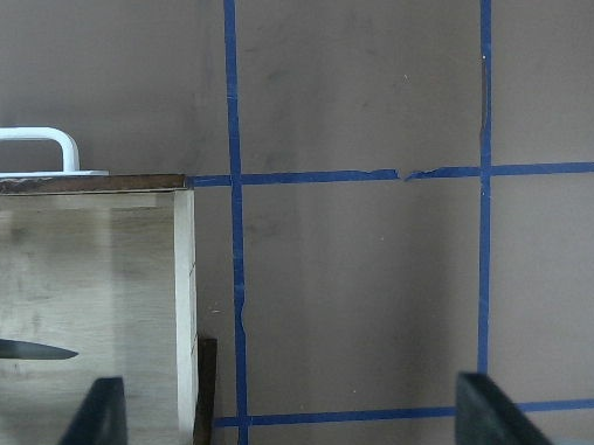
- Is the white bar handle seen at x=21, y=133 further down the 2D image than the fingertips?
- No.
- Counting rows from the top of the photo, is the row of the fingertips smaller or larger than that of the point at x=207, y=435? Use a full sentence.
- The row number is smaller for the fingertips.
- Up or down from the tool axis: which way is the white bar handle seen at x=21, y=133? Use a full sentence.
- For pointing at the white bar handle seen at x=21, y=133, the required vertical shift in gripper coordinates is up.
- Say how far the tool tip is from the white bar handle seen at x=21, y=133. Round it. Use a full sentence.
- The Euclidean distance from the gripper fingertips to the white bar handle seen at x=21, y=133 is 28 cm.
